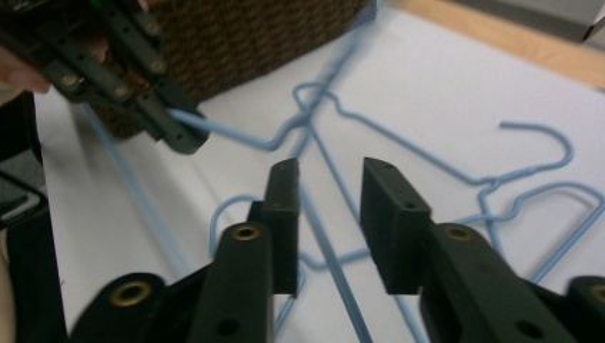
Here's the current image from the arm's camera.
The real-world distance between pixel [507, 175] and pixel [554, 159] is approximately 46 mm.
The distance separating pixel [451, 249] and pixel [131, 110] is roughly 166 mm.
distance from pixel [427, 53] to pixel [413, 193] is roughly 352 mm
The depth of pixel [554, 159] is 262 mm.
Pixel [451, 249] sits 63 mm from the camera.
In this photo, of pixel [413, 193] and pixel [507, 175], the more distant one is pixel [507, 175].
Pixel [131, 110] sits 165 mm from the camera.
